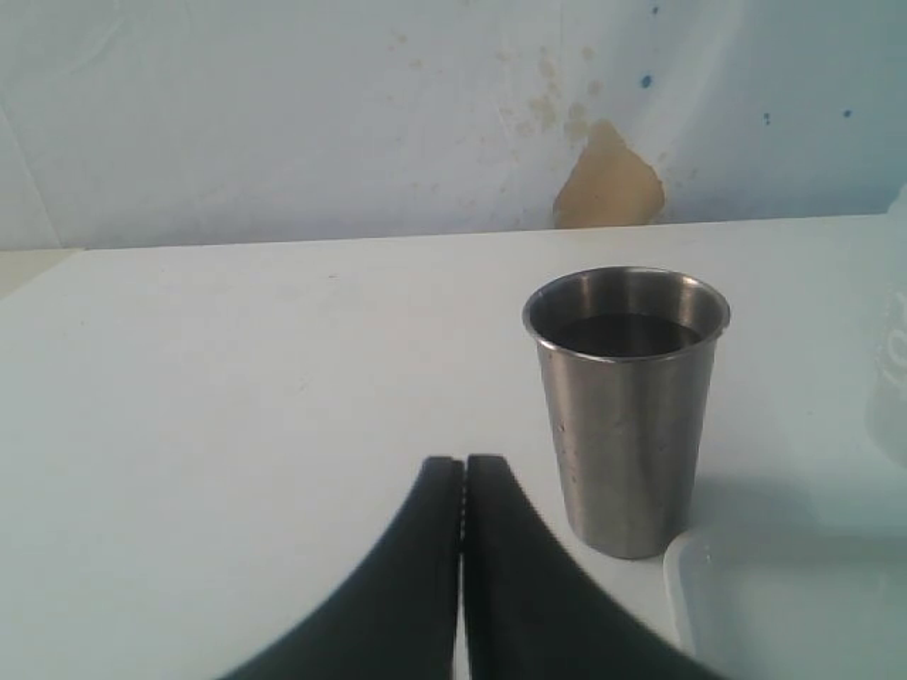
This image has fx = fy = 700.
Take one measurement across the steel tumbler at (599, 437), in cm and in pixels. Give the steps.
Actual span ≈ 14.0 cm
Edges: (578, 536), (636, 268)
Span in the image = √((636 - 578)² + (536 - 268)²) = 274 px
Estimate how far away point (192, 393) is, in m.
0.527
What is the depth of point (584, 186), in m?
0.753
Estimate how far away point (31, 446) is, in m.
0.484
